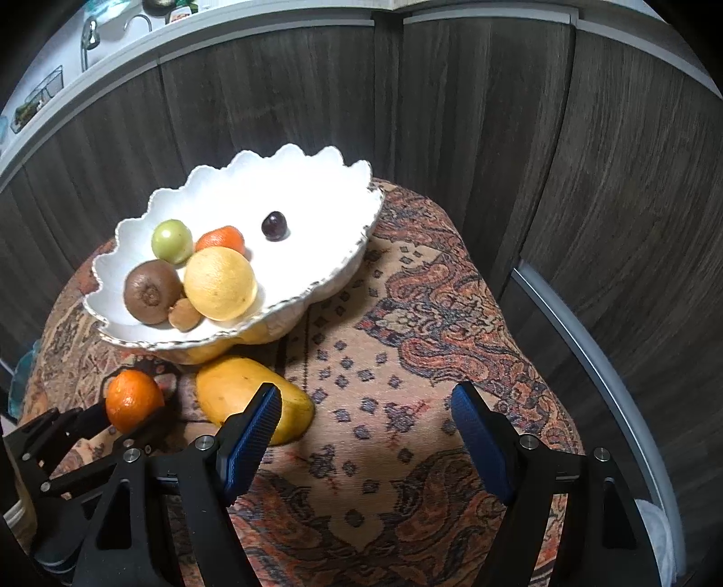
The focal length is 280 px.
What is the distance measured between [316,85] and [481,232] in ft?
1.316

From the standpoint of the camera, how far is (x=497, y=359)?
180 mm

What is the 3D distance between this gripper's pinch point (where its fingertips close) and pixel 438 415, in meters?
0.058

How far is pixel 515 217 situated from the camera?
30.2cm

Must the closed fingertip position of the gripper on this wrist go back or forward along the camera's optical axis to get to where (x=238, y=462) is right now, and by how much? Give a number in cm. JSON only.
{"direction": "back", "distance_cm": 6.1}

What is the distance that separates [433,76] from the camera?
316 mm

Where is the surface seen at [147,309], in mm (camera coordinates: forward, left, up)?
(166, 169, 1)

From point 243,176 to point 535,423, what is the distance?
0.384m

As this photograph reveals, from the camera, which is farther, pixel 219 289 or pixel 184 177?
pixel 184 177

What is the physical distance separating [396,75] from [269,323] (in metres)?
0.559

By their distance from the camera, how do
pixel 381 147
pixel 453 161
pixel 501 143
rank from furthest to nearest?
pixel 381 147, pixel 453 161, pixel 501 143

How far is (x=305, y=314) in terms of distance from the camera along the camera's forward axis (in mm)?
211

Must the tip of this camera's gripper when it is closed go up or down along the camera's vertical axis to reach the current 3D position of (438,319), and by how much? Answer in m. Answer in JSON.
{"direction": "up", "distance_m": 0.031}

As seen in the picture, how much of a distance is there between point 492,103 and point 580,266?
0.737ft

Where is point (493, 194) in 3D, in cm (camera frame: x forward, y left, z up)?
(32.5, -17.2, 15.8)

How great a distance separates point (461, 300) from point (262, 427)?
0.583 ft

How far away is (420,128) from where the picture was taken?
41.9cm

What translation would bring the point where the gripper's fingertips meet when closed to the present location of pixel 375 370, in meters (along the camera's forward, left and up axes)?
(0.050, -0.005, -0.002)

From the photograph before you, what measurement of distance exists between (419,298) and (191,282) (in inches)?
6.80

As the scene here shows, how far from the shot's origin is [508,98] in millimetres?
222

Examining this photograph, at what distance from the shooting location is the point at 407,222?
0.954 ft

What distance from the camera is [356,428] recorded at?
0.155 meters

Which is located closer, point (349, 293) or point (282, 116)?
point (349, 293)

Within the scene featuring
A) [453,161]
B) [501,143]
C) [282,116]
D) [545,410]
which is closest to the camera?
[545,410]

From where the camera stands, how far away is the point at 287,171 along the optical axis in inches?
11.32

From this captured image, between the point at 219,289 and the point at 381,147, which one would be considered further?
the point at 381,147

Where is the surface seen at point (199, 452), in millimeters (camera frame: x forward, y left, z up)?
(66, 51, -43)
